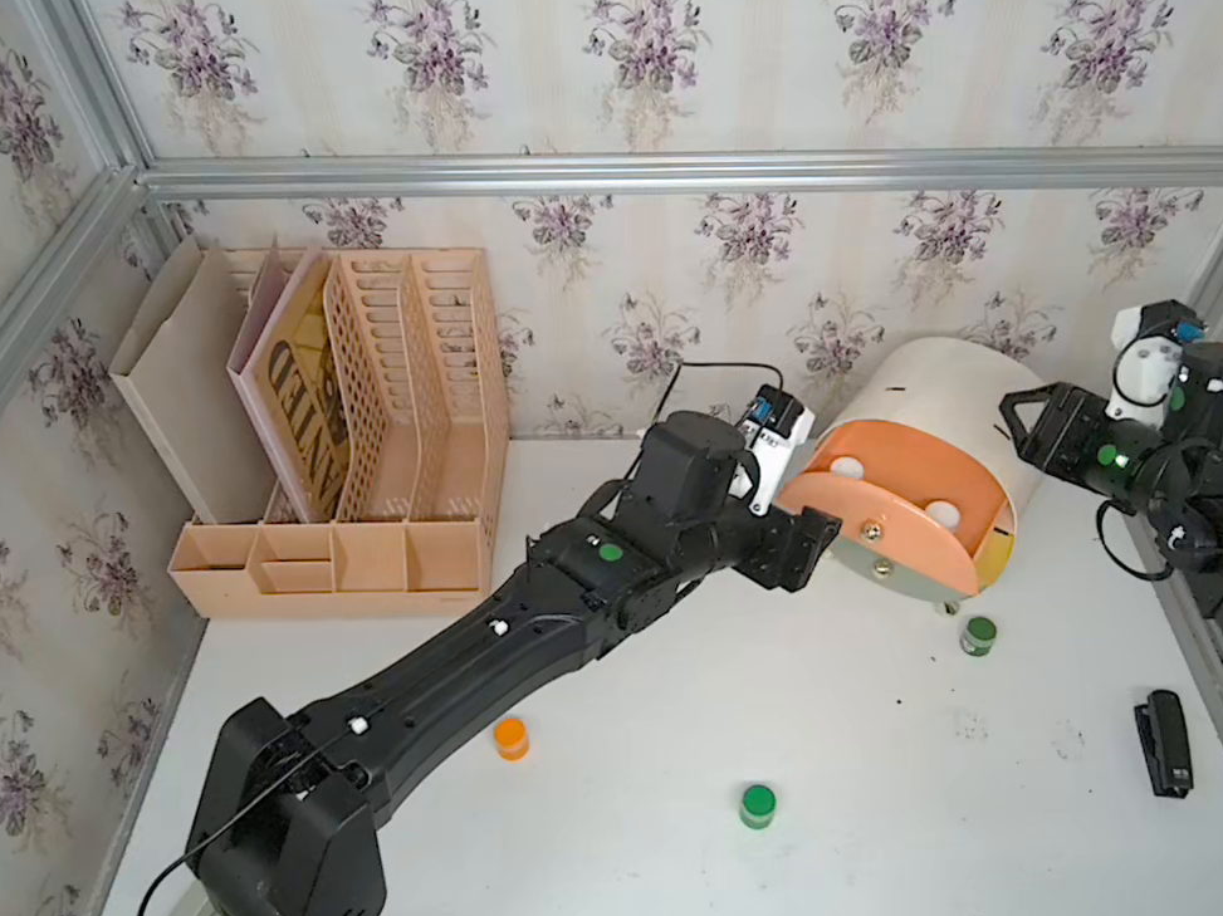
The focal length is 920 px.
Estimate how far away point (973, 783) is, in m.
0.927
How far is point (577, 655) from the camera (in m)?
0.560
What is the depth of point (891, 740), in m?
0.948
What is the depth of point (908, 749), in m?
0.966
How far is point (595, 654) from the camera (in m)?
0.581
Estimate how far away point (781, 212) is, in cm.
104.2
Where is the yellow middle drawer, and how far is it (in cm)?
(998, 550), 91.7 cm
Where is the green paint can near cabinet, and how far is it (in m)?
(976, 641), 1.001 m
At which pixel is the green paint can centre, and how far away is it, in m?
(759, 801), 0.876 m
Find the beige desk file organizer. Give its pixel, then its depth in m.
(386, 417), 1.217 m
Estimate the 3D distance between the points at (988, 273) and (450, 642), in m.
0.853
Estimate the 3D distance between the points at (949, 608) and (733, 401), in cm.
40.2
